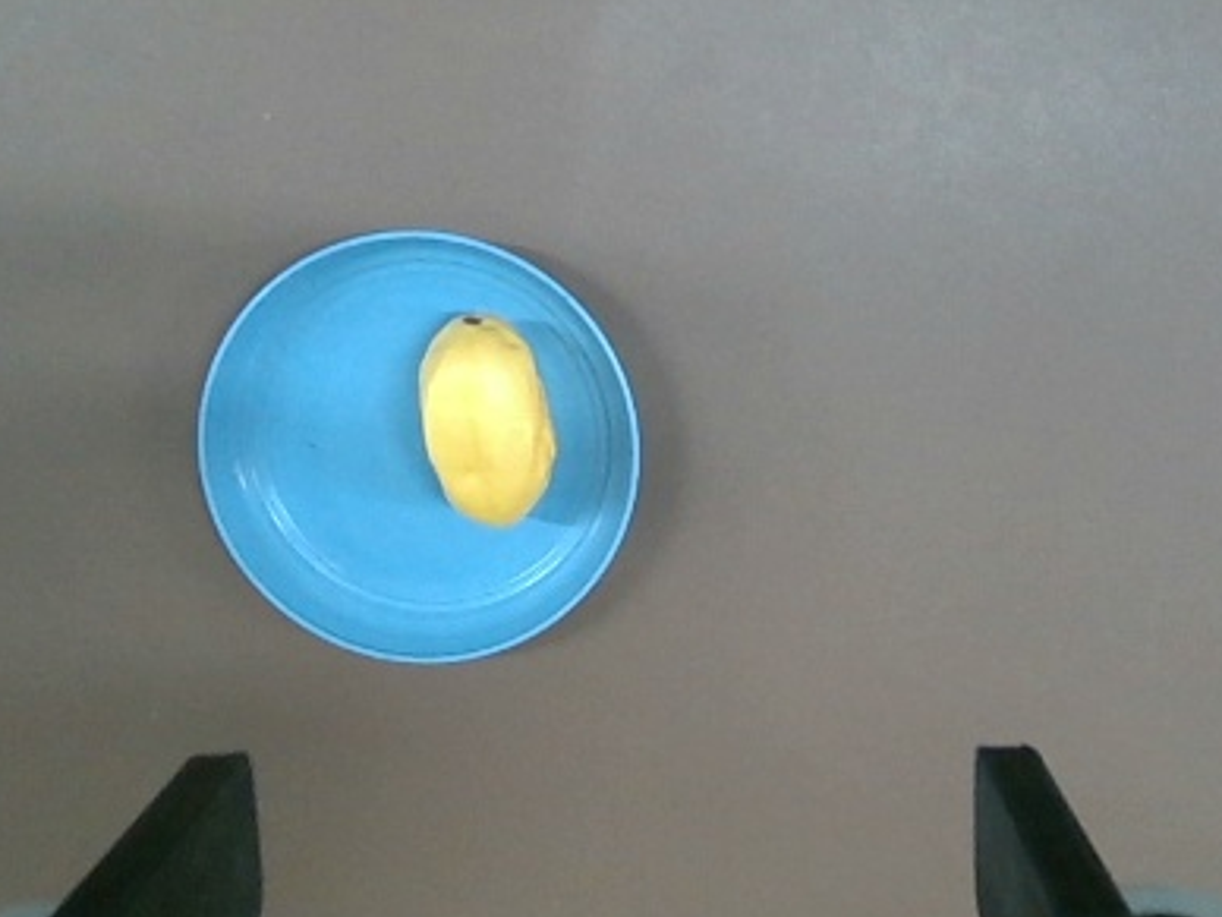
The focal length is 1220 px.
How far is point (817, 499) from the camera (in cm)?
56.9
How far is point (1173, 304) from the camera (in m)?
0.55
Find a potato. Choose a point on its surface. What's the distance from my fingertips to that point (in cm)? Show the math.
Where the fingertips would meet: at (616, 770), depth ≈ 16.4 cm
Potato: at (486, 420), depth ≈ 50.0 cm
Forward = object depth - fingertip depth = 50.0 - 16.4 = 33.6 cm
Right of the fingertips ≈ -7.5 cm
Down from the fingertips ≈ -2.1 cm
Total distance = √(forward² + right² + down²) = √(33.6² + (-7.5)² + (-2.1)²) = 34.5 cm
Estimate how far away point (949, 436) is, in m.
0.56
